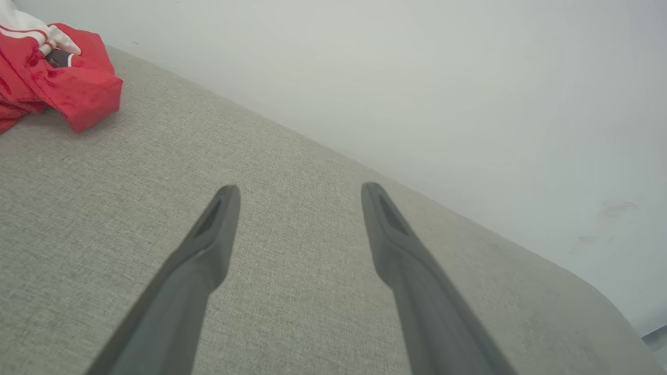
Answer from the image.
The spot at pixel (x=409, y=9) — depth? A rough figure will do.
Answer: Around 52 centimetres.
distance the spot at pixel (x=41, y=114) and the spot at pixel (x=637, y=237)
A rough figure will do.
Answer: Around 116 centimetres.
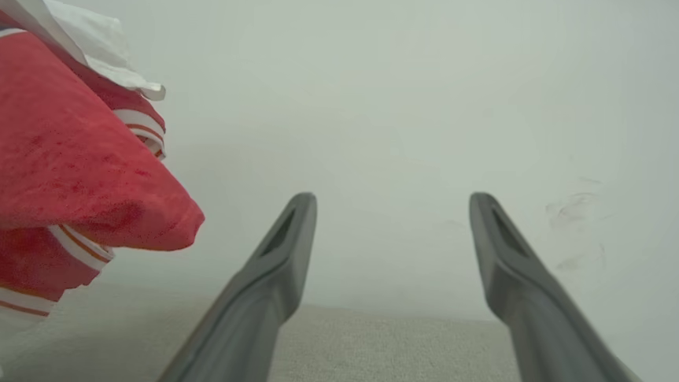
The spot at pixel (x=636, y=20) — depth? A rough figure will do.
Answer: Around 49 centimetres.
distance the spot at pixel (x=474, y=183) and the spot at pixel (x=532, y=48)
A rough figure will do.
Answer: Around 22 centimetres.
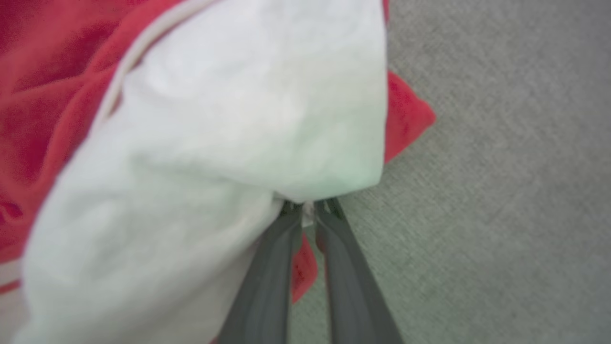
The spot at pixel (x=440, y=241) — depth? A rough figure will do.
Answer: Around 10 centimetres.
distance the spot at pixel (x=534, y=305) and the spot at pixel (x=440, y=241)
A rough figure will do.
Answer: Around 6 centimetres.
